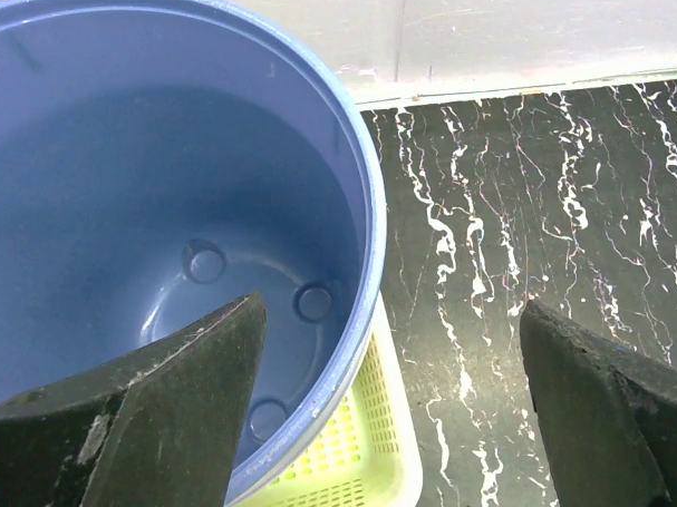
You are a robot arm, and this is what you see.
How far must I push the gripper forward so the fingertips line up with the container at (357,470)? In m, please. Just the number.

0.036

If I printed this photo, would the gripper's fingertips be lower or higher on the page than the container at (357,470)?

higher

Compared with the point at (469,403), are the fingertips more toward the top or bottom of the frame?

top

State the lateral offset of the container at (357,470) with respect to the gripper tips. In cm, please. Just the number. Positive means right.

-3.2

